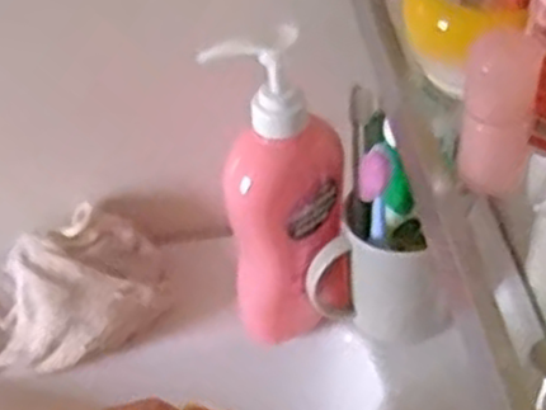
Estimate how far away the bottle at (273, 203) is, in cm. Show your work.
Edge pixels: (255, 43), (304, 336)
Actual size: about 20.3 cm
Apparent size = sqrt((304 - 255)^2 + (336 - 43)^2) = 297 px
Focal length: about 940 px
Depth = focal length * actual size / apparent size = 940 * 20.3 / 297 = 64.2 cm
